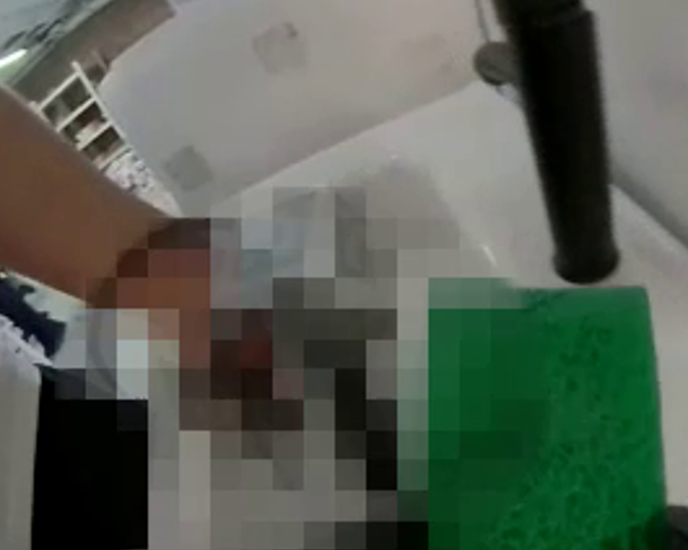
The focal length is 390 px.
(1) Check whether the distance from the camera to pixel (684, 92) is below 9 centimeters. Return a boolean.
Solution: false
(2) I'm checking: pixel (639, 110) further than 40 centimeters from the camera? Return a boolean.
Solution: false
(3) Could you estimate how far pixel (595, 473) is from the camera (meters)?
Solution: 0.071 meters
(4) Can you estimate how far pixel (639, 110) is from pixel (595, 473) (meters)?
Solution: 0.238 meters
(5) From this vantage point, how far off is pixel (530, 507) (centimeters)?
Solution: 7.7 centimeters
